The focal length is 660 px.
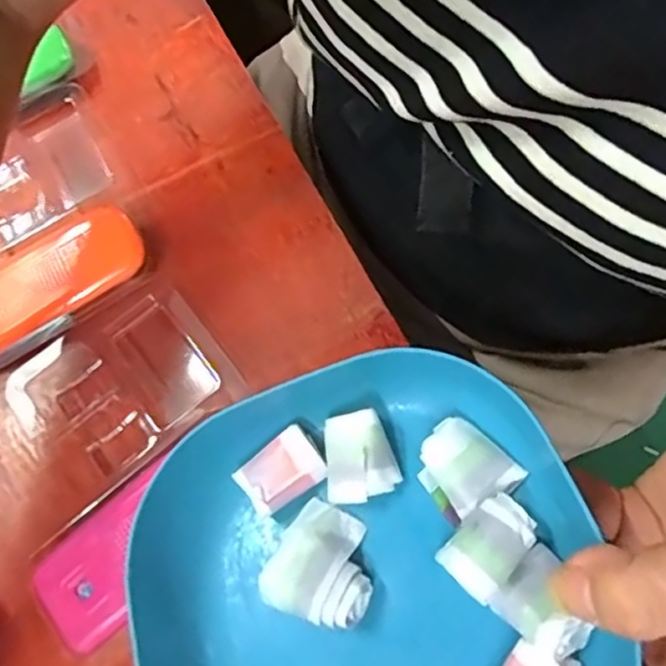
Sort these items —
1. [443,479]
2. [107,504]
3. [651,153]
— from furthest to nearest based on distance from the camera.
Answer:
[107,504], [443,479], [651,153]

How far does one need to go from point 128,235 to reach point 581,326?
23.8 cm

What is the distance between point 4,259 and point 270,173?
139mm

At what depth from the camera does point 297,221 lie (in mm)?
344

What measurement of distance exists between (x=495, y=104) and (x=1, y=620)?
0.29m

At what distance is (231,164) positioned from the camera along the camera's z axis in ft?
1.17

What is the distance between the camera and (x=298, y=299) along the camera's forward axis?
0.33 metres

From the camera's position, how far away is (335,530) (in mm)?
241

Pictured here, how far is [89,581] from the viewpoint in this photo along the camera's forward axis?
0.28 metres

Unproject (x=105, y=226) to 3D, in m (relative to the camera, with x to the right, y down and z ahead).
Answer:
(-0.114, -0.054, 0.333)

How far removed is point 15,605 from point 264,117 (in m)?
0.26

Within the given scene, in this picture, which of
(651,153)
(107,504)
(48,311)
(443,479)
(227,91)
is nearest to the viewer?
(651,153)

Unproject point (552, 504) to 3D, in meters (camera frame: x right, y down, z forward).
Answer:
(0.076, 0.059, 0.229)

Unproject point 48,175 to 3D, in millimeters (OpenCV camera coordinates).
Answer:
(-156, -87, 364)

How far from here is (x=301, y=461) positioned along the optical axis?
0.805 ft

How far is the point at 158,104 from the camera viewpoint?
37.0 centimetres

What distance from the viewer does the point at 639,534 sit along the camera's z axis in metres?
0.24

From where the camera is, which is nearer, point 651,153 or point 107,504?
point 651,153

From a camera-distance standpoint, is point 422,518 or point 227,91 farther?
point 227,91

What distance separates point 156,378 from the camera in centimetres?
32.3

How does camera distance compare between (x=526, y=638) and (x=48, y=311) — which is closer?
(x=526, y=638)

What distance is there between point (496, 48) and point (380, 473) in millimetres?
154

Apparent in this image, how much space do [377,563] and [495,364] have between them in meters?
0.19
